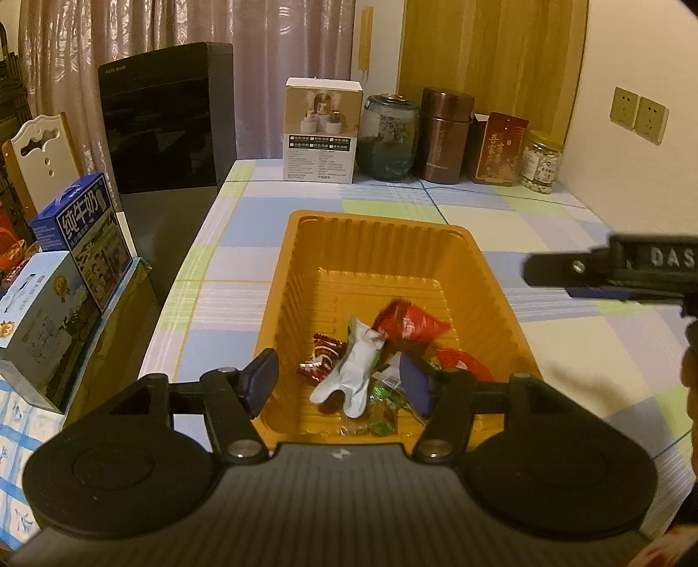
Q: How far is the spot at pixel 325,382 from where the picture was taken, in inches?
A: Roughly 9.6 inches from the viewpoint.
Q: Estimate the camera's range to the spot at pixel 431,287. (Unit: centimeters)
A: Approximately 38.6 centimeters.
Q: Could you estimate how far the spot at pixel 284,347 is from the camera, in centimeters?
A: Approximately 24.0 centimeters.
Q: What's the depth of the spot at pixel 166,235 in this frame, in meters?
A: It's roughly 0.847 meters from the lens.
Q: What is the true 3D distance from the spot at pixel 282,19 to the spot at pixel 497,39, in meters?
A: It's about 1.006 meters.
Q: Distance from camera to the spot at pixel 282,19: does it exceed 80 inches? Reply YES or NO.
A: NO
